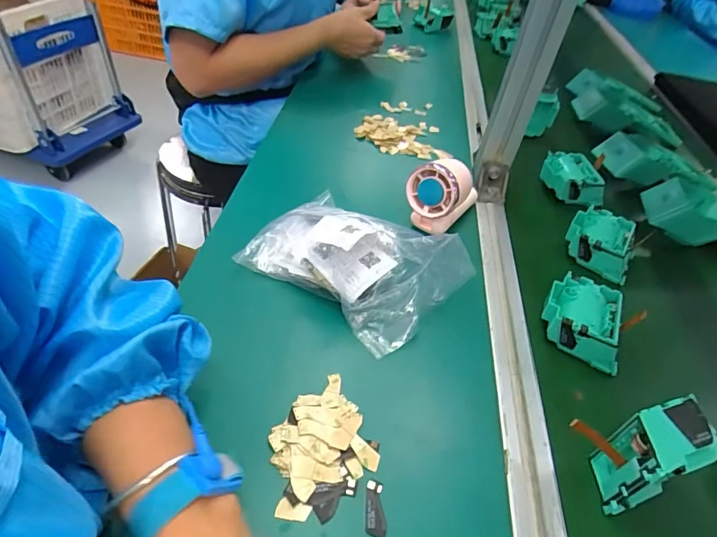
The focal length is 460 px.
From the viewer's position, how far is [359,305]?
1.349ft

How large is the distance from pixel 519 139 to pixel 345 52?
1.254ft

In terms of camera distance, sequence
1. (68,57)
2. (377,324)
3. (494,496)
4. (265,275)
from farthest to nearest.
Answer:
(68,57), (265,275), (377,324), (494,496)

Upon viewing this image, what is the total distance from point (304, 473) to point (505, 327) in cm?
23.7

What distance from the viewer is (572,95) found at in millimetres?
872

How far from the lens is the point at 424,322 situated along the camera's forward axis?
41.9 cm

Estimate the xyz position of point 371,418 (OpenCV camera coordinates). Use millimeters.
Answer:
(10, 117, 356)

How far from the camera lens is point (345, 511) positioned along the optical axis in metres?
0.31

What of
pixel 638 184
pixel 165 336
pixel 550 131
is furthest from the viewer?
pixel 550 131

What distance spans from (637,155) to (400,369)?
0.53m

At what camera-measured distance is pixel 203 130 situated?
852mm

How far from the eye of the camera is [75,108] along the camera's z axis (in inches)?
64.41

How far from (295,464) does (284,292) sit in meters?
0.18

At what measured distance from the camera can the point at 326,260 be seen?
43.3 centimetres

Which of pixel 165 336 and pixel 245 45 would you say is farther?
pixel 245 45

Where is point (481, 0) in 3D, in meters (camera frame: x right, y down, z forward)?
(0.371, -0.812, 1.379)

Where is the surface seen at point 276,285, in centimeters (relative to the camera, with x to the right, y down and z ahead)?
(-8.2, 1.7, 45.5)

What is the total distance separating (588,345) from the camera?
1.367 ft

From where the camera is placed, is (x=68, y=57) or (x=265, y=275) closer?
(x=265, y=275)

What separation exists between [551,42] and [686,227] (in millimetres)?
290

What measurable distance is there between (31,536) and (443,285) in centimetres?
34.3

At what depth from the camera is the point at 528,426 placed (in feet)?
1.21

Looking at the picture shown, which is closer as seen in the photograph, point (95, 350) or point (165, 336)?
point (95, 350)
